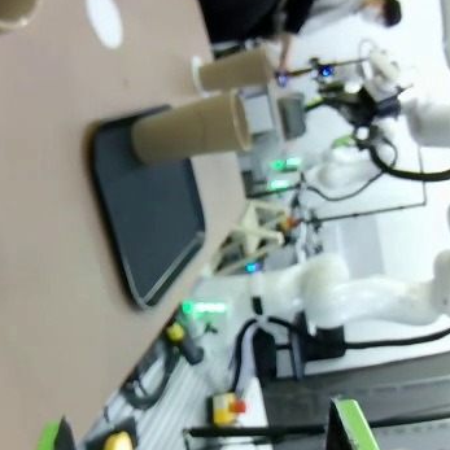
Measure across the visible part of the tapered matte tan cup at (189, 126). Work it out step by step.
Actual span: about 6.8 cm
Edge pixels: (187, 105), (193, 154)
Span in the image = sqrt((193 - 187)^2 + (154 - 105)^2) = 49 px
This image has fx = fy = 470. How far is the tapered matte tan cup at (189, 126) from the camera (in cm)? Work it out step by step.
Depth = focal length * actual span / span in the image = 470 * 6.8 / 49 = 65.2 cm
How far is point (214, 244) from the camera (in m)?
0.972
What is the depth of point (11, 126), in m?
0.437
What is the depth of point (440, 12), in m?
3.157
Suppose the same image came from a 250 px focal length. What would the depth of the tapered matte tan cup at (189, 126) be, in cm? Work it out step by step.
Depth = focal length * actual span / span in the image = 250 * 6.8 / 49 = 34.7 cm
